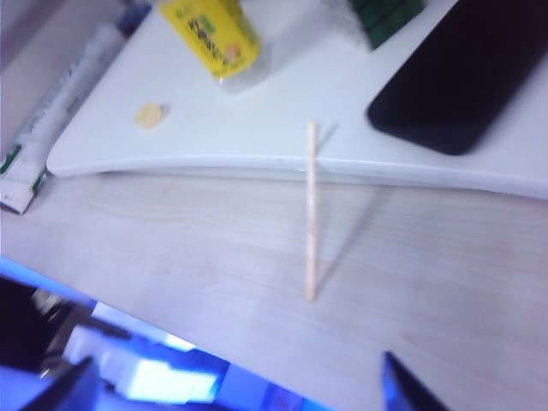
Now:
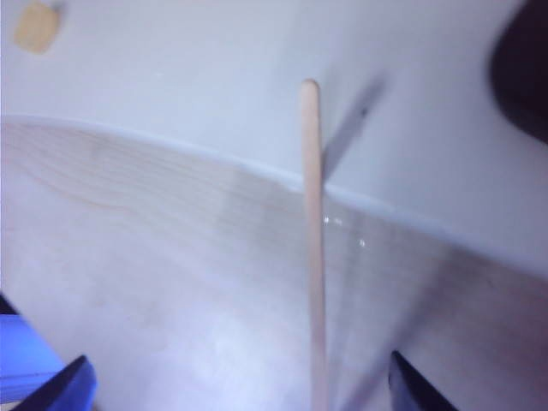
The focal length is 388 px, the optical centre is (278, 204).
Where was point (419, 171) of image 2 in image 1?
[350, 146]
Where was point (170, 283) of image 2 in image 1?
[220, 250]
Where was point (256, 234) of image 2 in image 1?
[275, 215]
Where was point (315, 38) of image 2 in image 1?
[312, 111]
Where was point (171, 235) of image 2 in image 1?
[221, 226]
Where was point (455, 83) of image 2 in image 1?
[361, 120]
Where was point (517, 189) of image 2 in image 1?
[378, 145]
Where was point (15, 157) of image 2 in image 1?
[90, 204]
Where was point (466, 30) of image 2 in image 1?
[365, 105]
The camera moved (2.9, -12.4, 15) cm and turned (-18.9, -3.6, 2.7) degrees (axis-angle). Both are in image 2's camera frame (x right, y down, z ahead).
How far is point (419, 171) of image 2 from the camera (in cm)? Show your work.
Same point in image 1: (350, 146)
Lens distortion: small
Without the rotation = (350, 146) rotated by (18.9, 3.6, -2.7) degrees = (379, -4)
Parallax in y = -4 - 171 = -175 px
Pixels from centre = -4 - 204 = -208 px
Depth = (focal length * move down - pixels from centre * move ahead) / parallax = (388 * (-12.4) - (-208) * 15) / (-175) = (-4811.2 - (-3120)) / (-175) = -1691.2 / (-175) = 9.7 cm
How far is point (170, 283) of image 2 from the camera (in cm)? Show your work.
Same point in image 1: (220, 250)
Lens distortion: small
Without the rotation = (220, 250) rotated by (18.9, 3.6, -2.7) degrees = (243, 123)
Parallax in y = 123 - 283 = -160 px
Pixels from centre = 123 - 204 = -81 px
Depth = (focal length * move down - pixels from centre * move ahead) / parallax = (388 * (-12.4) - (-81) * 15) / (-160) = (-4811.2 - (-1215)) / (-160) = -3596.2 / (-160) = 22.5 cm
